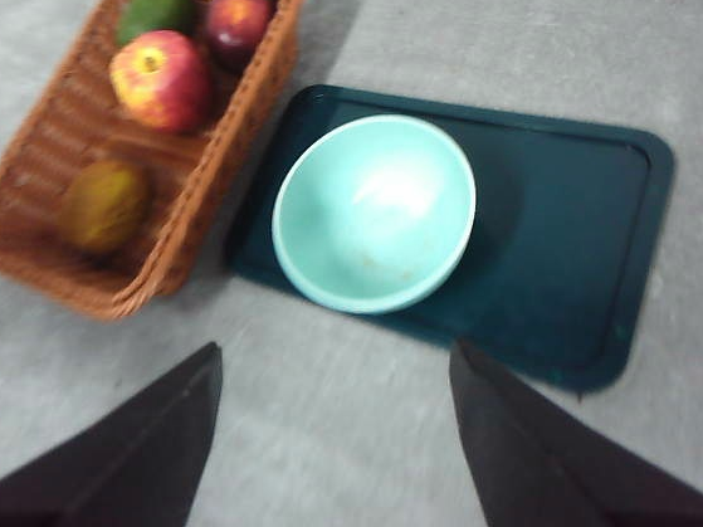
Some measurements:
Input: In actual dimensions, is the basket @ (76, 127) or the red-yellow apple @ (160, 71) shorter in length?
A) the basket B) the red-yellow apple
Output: B
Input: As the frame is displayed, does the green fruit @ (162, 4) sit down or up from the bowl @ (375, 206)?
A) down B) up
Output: B
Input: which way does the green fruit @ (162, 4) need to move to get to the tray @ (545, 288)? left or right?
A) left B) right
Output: B
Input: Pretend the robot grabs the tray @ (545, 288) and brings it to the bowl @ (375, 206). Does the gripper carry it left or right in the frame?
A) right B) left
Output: B
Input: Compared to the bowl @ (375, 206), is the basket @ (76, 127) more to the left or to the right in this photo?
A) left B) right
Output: A
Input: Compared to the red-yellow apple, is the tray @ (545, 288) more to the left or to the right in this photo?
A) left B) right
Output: B
